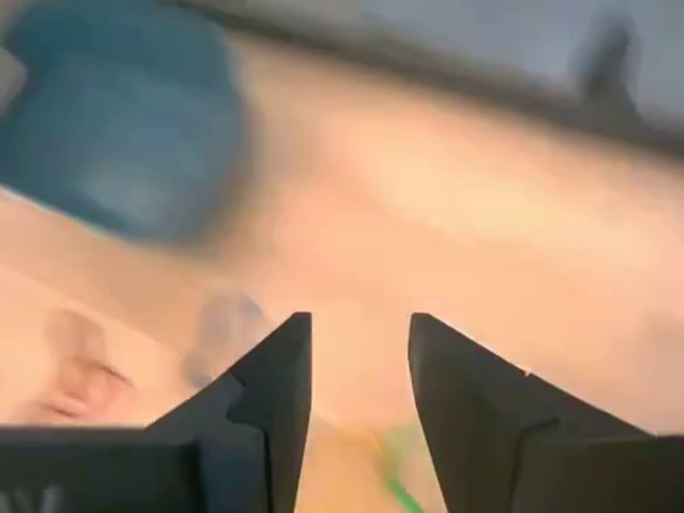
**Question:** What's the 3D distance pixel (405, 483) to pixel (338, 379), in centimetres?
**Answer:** around 7.2 cm

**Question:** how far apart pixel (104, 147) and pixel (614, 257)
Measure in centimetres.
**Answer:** around 35.2 cm

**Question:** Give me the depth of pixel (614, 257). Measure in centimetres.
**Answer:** around 29.0 cm

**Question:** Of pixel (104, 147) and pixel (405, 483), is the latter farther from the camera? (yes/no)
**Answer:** no

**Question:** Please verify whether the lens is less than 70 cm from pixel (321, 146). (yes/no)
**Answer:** yes

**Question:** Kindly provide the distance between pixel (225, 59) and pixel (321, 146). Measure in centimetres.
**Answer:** around 9.1 cm

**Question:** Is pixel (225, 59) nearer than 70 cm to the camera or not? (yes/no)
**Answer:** yes

